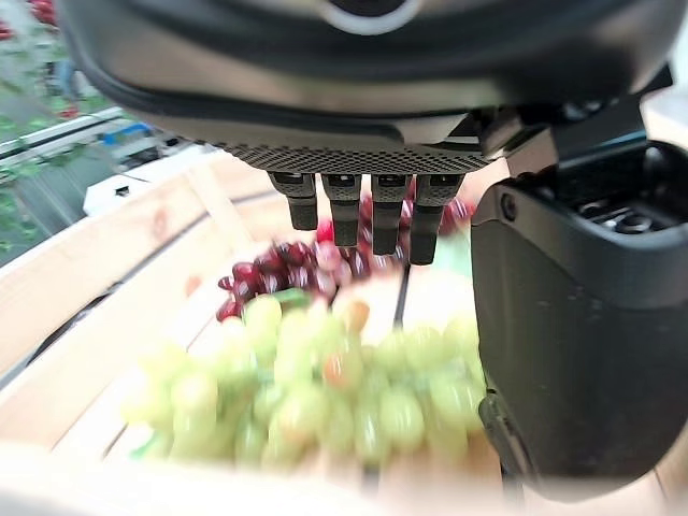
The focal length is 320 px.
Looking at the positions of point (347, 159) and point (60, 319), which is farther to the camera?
point (60, 319)

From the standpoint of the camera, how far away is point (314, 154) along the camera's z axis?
76 millimetres

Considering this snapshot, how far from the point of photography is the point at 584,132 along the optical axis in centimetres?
5.2

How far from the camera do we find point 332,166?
0.086 metres

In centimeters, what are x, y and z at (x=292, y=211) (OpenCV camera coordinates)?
(-3.0, -2.6, 14.5)

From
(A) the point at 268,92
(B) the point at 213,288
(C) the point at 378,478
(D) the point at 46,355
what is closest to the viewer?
(A) the point at 268,92

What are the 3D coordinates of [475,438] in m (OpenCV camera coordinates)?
(0.053, 0.078, 0.151)

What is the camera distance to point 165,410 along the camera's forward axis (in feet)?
0.518

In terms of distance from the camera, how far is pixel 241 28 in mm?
42

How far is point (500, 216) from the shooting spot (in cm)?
6.8

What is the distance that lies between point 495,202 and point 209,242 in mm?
383

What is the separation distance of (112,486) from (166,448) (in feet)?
0.232

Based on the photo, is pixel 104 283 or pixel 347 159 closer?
pixel 347 159

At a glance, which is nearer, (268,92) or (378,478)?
(268,92)

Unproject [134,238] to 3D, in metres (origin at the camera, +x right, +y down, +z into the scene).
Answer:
(-0.222, -0.030, 0.319)

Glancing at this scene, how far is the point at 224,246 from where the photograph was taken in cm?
40.5

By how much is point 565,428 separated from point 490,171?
0.905 feet

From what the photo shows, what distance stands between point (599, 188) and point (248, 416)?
0.551 feet

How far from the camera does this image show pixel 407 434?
150 mm

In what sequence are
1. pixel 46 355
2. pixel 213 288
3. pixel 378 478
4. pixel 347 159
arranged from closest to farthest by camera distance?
pixel 347 159, pixel 378 478, pixel 46 355, pixel 213 288

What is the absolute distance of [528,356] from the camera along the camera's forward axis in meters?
0.069

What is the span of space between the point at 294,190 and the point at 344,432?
0.113m

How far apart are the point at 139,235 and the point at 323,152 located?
32.7cm
